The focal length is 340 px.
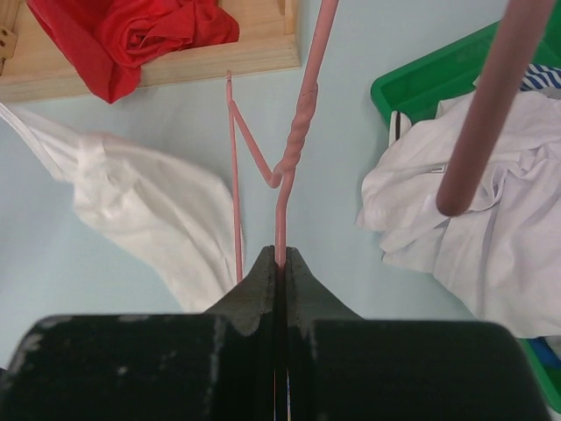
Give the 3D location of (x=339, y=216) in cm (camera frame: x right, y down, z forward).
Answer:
(6.8, 0.4, 42.6)

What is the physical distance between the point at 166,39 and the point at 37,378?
51.9 cm

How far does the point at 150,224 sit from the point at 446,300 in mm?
376

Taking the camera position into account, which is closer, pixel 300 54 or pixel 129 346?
pixel 129 346

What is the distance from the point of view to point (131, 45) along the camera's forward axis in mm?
464

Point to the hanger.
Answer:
(296, 123)

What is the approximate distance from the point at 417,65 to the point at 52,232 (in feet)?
1.822

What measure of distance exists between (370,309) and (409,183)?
15.2 centimetres

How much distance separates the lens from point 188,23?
45.6cm

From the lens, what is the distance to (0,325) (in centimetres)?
49.3

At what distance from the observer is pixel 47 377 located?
3.1 cm

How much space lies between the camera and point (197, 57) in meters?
0.474

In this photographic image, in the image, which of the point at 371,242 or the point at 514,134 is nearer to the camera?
the point at 514,134

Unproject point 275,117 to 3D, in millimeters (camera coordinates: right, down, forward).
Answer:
(-12, -134, 479)

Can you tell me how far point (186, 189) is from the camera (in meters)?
0.460

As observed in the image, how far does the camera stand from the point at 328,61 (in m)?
0.483

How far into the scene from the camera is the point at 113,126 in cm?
53.7

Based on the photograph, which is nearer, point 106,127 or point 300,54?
point 300,54
